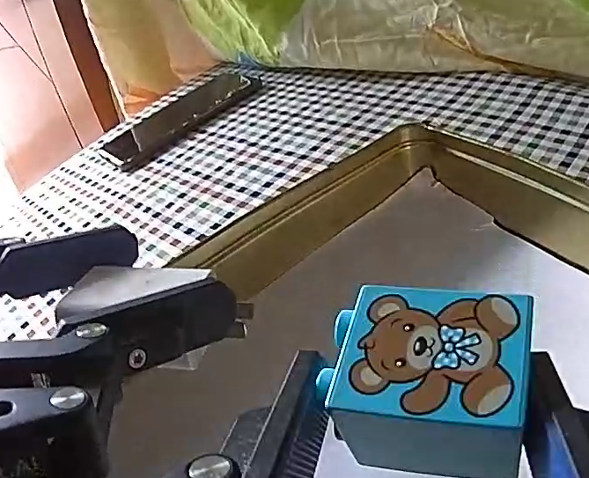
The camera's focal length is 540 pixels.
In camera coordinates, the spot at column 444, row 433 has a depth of 92 millimetres.
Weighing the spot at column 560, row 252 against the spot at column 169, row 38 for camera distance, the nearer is the spot at column 560, row 252.
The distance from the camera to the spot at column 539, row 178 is 219 millimetres.
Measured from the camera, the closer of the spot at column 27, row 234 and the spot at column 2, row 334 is the spot at column 2, row 334.
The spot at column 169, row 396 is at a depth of 234 millimetres.
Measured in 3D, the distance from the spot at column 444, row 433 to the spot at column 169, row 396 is 169 millimetres.
